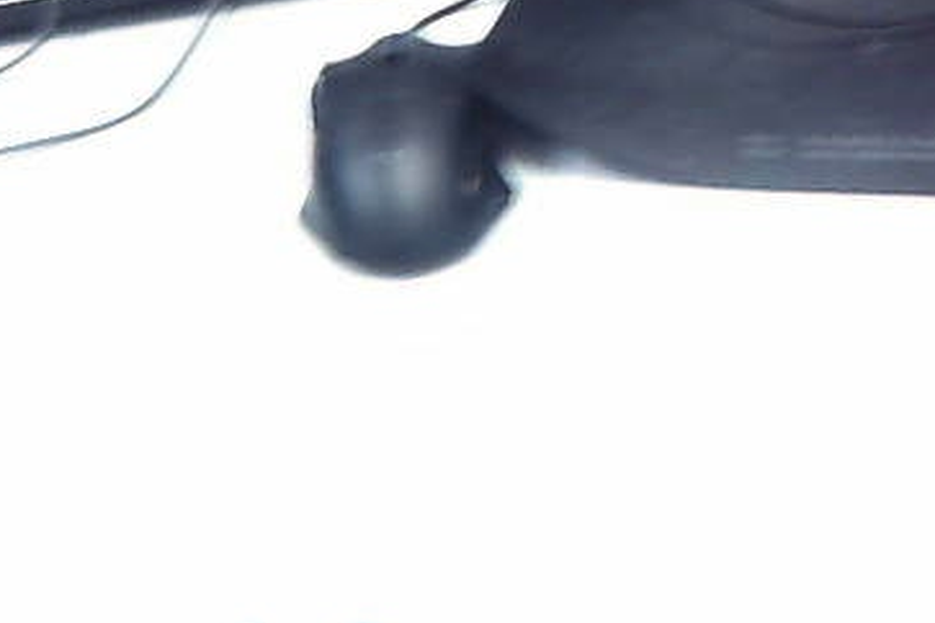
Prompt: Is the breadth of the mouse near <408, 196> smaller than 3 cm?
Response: no

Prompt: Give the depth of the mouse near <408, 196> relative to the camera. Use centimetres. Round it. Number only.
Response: 34

